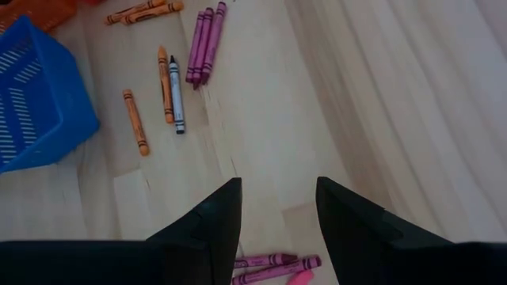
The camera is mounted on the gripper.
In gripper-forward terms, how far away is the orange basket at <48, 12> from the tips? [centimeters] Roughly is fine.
28
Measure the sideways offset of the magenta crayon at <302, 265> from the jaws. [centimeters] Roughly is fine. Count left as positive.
-3
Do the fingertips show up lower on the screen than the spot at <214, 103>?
Yes
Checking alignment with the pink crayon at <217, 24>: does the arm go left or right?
left
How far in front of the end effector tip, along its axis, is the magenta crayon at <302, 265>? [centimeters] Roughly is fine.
7
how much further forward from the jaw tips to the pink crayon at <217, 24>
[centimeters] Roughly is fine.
20
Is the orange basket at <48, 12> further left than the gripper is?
Yes
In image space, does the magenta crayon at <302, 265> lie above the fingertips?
No
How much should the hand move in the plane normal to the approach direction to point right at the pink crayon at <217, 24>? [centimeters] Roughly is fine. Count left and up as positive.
(5, 8)
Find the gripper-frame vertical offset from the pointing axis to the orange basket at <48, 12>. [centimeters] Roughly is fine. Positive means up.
10
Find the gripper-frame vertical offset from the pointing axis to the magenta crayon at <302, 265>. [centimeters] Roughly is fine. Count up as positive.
-12
